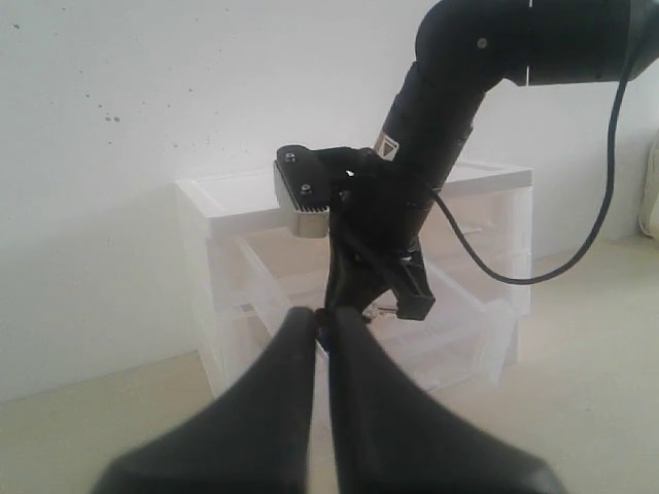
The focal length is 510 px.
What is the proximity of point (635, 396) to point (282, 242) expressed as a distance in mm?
404

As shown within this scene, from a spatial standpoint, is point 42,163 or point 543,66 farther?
point 42,163

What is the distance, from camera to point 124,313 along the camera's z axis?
2.116ft

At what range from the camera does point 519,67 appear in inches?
12.31

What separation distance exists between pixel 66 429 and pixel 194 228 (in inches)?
10.64

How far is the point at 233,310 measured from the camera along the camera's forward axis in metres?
0.47

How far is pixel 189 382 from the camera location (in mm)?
628

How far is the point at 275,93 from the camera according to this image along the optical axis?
0.66 meters

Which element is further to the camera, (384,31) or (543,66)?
(384,31)

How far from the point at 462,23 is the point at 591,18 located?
0.232 feet

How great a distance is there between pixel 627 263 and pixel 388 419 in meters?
0.97

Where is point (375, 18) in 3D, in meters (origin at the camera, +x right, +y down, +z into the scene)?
(0.065, -0.279, 0.690)

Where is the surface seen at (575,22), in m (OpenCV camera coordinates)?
(0.142, -0.116, 0.293)

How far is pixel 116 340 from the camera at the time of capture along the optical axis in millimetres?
650

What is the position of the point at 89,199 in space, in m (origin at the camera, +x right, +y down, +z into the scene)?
(-0.277, -0.029, 0.593)

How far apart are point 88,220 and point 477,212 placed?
44.6 cm

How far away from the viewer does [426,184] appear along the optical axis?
365mm

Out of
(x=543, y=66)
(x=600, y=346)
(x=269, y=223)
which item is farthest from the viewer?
(x=600, y=346)

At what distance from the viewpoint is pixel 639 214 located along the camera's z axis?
1.02 m

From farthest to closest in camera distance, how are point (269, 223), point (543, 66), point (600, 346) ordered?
point (600, 346), point (269, 223), point (543, 66)

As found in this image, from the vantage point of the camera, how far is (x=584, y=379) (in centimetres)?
57.3

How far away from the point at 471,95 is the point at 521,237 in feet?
0.93

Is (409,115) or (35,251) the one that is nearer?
(409,115)
